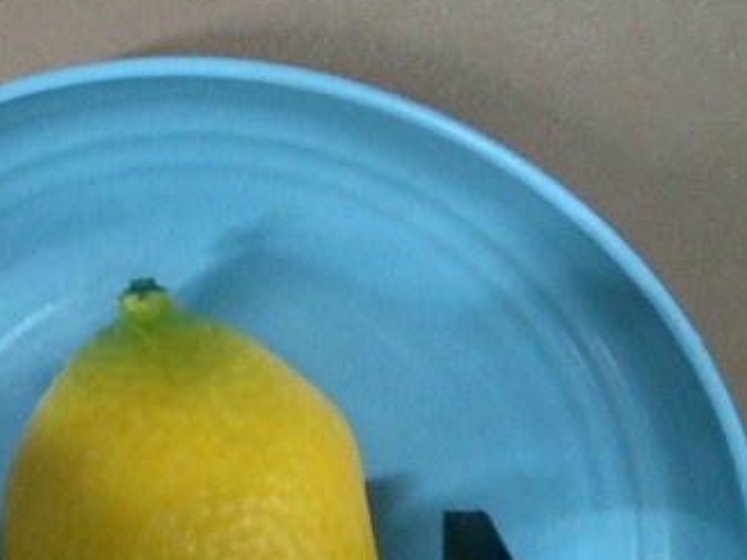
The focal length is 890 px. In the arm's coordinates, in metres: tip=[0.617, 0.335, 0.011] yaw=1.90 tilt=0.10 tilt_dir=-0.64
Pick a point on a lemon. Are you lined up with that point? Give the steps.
Lemon: pixel (199, 536)
Where the gripper would land: (198, 529)
Offset right in the picture ≈ 0.006 m
Offset up in the picture ≈ 0.024 m
Picture right, in the arm's axes = (cos(yaw), sin(yaw)) = (cos(1.90), sin(1.90)) = (-0.323, 0.946)
Picture up, in the arm's axes = (-sin(yaw), cos(yaw)) = (-0.946, -0.323)
Move = offset right · picture right + offset up · picture up = 0.006 · (-0.323, 0.946) + 0.024 · (-0.946, -0.323) = (-0.025, -0.002) m
Goal = tip + move = (0.617, 0.335) + (-0.025, -0.002) = (0.592, 0.333) m
Distance to move = √((-0.025)² + (-0.002)²) = 0.025 m
Lined up (within 0.02 m)? 0.025 ≥ 0.02, so no
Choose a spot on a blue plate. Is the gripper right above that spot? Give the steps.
Blue plate: pixel (480, 273)
Where the gripper would land: (198, 529)
Offset right in the picture ≈ 0.051 m
Offset up in the picture ≈ 0.049 m
Picture right, in the arm's axes = (cos(yaw), sin(yaw)) = (cos(1.90), sin(1.90)) = (-0.323, 0.946)
Picture up, in the arm's axes = (-sin(yaw), cos(yaw)) = (-0.946, -0.323)
Move = offset right · picture right + offset up · picture up = 0.051 · (-0.323, 0.946) + 0.049 · (-0.946, -0.323) = (-0.063, 0.032) m
Goal = tip + move = (0.617, 0.335) + (-0.063, 0.032) = (0.554, 0.367) m
Distance to move = √((-0.063)² + 0.032²) = 0.071 m
Lined up (within 0.02 m)? 0.071 ≥ 0.02, so no
